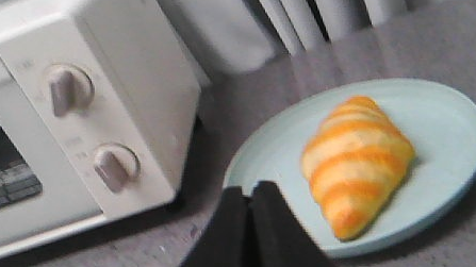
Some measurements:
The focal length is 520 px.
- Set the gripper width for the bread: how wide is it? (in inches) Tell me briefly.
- Looks like 3.1in.
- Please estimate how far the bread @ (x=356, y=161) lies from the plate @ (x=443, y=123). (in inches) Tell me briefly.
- The distance is about 3.7in.
